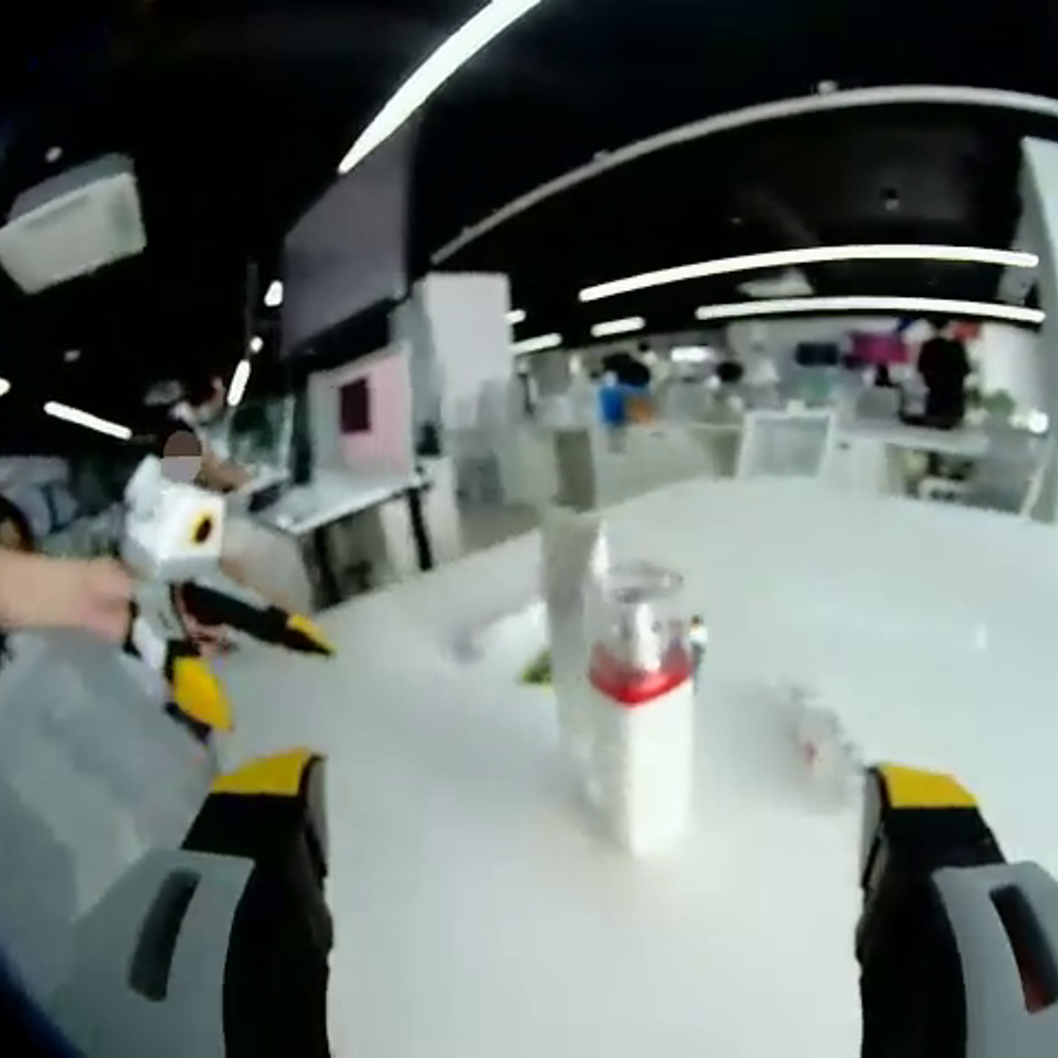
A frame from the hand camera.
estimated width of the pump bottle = 4.8cm
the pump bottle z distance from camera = 19.2cm
